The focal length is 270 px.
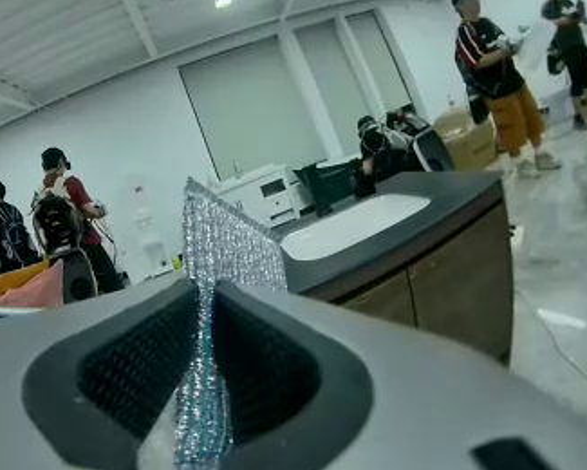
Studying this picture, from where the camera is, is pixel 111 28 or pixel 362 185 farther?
pixel 111 28

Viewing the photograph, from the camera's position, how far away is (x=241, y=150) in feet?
11.266

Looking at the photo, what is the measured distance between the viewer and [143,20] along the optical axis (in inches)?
70.47

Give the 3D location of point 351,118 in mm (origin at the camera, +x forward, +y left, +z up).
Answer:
(3807, -899, 1608)

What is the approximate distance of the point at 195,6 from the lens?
7.031ft

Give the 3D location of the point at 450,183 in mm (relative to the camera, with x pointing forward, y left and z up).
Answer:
(844, -491, 132)

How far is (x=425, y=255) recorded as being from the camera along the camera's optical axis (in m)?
0.703

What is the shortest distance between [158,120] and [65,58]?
1400 millimetres

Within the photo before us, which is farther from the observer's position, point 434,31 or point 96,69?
point 434,31

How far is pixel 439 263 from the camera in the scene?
28.19 inches

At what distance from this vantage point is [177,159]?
10.286 feet

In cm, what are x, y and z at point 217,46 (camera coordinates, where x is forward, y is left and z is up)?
(296.9, 89.5, 249.7)

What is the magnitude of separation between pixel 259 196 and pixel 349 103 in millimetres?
2008

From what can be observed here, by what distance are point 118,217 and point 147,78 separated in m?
1.917

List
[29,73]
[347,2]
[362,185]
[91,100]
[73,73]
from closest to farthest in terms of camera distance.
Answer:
[362,185] → [29,73] → [73,73] → [91,100] → [347,2]

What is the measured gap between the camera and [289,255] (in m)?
0.770

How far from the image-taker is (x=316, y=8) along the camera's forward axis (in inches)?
119.60

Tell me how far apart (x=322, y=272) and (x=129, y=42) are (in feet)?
10.986

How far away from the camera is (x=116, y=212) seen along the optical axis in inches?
117.69

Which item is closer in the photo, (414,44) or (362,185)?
(362,185)

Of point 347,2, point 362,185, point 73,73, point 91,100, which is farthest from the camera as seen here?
point 347,2

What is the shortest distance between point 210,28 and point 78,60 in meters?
1.750

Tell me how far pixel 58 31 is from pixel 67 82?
1.117m
